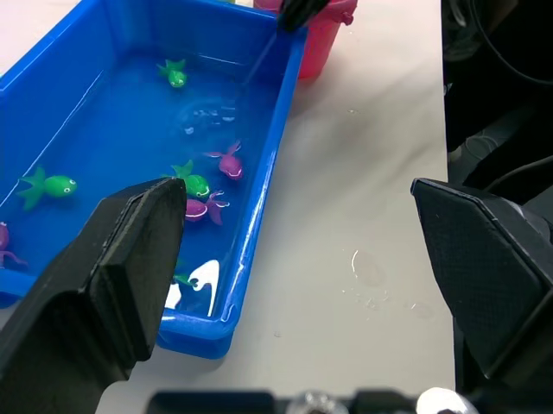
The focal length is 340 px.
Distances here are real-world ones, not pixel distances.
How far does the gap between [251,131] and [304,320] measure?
170 mm

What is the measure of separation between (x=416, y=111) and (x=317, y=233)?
0.692 feet

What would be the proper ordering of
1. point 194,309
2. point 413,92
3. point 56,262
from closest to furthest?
point 56,262 → point 194,309 → point 413,92

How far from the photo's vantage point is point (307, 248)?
0.271 metres

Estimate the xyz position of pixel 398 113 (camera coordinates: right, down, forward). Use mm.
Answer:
(140, -103, 382)

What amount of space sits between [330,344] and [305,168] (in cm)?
15.3

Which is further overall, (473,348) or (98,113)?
(98,113)

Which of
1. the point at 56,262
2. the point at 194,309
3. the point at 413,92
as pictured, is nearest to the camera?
the point at 56,262

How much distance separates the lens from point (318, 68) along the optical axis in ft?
1.239

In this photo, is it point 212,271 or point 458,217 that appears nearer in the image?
point 458,217

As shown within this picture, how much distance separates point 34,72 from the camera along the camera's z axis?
0.231 m

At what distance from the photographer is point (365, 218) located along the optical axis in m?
0.296

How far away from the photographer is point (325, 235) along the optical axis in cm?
28.1

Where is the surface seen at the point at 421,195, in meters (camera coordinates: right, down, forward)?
(0.042, -0.003, 0.096)

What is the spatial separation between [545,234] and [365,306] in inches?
8.12

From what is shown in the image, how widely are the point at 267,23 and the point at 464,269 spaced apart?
0.941ft

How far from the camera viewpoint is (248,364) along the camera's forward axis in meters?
0.220

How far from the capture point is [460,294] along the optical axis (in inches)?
3.01

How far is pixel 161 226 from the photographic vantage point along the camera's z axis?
76mm

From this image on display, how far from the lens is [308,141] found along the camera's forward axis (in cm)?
33.5

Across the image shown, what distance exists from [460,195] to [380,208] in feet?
0.768

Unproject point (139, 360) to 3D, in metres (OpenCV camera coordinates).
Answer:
(-0.028, 0.033, 0.071)

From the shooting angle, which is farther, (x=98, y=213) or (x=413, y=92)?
(x=413, y=92)
